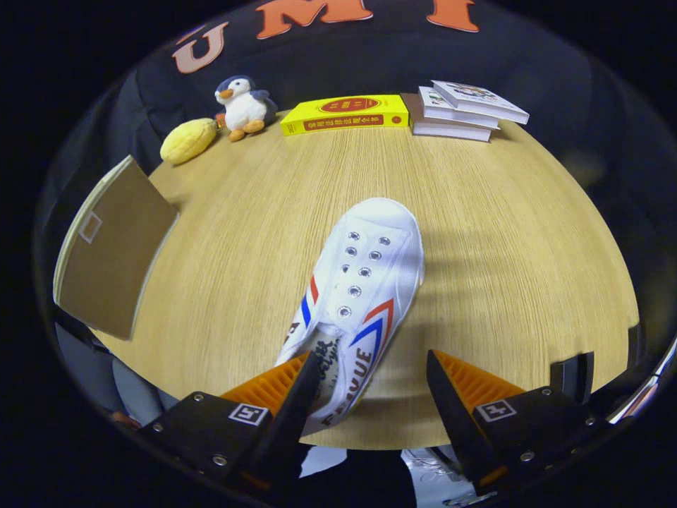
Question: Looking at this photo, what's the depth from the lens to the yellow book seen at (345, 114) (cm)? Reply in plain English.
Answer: Measured from the camera, the yellow book seen at (345, 114) is 39.0 centimetres away.

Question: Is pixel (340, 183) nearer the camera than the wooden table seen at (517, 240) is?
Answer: no

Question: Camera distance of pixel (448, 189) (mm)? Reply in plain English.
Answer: In this image, the depth of pixel (448, 189) is roughly 277 millimetres.

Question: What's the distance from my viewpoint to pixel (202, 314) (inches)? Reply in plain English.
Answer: Pixel (202, 314) has a depth from the camera of 9.0 inches.

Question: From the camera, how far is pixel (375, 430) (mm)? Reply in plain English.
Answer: The z-distance from the camera to pixel (375, 430) is 136 millimetres.

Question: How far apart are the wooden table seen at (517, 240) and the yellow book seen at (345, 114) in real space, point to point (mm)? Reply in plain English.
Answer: Going straight from the wooden table seen at (517, 240) to the yellow book seen at (345, 114) covers 407 millimetres.

